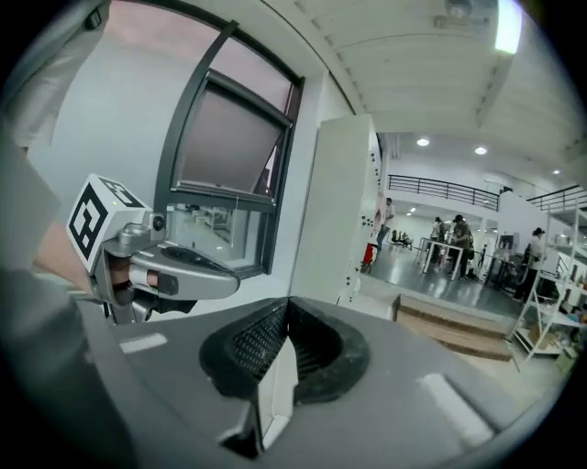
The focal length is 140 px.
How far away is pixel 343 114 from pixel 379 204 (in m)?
1.462

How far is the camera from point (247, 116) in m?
0.889

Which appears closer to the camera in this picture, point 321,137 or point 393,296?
point 321,137

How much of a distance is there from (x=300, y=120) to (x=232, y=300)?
1650 mm

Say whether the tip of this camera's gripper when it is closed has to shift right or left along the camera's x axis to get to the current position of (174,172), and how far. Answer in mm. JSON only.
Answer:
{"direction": "left", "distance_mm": 628}

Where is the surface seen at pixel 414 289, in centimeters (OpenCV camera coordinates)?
(171.0, 81.9, 148.9)

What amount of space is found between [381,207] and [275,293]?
6.849 ft

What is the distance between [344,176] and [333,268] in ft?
2.105

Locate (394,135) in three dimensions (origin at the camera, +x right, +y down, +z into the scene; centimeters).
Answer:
(402.7, -377.3, 404.8)

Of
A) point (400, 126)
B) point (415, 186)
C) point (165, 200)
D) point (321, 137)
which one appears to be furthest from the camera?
point (415, 186)

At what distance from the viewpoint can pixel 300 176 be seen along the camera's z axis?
1103 mm

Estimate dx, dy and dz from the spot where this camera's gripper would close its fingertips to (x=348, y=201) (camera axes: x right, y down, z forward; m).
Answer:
(0.378, -0.243, 0.753)

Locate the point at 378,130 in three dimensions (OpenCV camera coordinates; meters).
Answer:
(1.332, -1.558, 1.661)

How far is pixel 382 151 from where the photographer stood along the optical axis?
5336 millimetres

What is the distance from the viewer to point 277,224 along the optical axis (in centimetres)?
125.9

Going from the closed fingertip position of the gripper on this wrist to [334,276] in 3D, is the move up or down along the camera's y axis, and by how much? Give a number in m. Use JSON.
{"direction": "down", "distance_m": 0.266}

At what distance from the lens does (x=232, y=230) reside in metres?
1.187

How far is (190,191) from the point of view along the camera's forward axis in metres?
0.688

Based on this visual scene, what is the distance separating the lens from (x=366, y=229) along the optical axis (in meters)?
1.171

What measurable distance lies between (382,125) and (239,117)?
2.067 meters

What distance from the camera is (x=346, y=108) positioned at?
4.587 ft

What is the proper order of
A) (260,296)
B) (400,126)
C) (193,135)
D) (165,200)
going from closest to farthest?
(165,200)
(193,135)
(260,296)
(400,126)

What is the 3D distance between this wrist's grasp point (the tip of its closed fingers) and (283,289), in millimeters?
1165

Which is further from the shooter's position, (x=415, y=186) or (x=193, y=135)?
(x=415, y=186)

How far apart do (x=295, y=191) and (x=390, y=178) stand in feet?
22.357

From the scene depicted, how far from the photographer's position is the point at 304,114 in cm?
105.5

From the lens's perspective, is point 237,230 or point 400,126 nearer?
point 237,230
